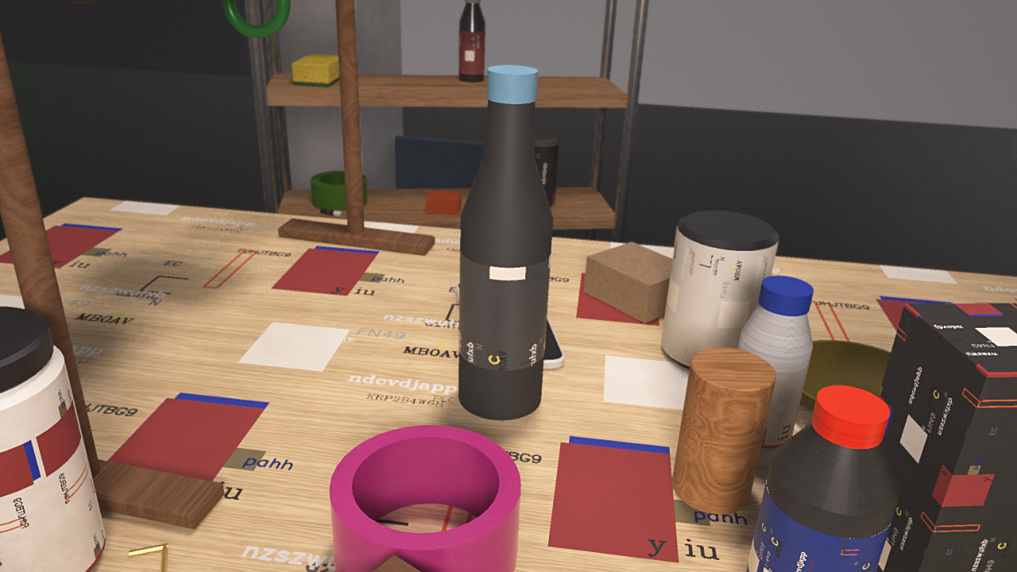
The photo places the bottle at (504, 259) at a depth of 49.2 centimetres.
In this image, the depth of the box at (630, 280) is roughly 68.0 centimetres.
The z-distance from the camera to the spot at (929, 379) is 37.8 centimetres.
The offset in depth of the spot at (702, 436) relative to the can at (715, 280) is -12.4 centimetres.
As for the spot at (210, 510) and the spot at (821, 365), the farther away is the spot at (821, 365).
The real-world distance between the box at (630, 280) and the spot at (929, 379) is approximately 32.1 centimetres.
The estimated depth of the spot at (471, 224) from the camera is 49.3 centimetres.
